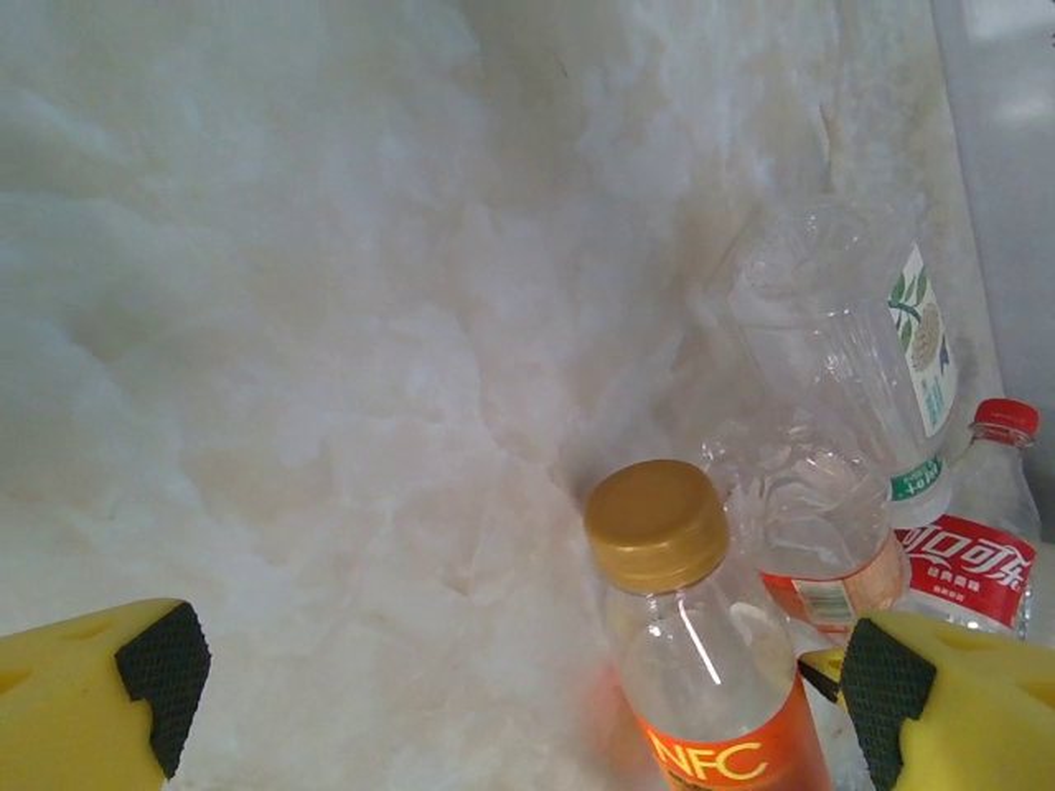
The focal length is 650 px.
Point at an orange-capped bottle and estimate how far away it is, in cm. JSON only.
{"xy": [701, 643], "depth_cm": 18.4}
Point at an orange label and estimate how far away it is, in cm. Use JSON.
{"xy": [778, 757], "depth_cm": 19.7}
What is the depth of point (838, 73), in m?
0.27
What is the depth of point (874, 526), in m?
0.21
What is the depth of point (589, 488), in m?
0.21
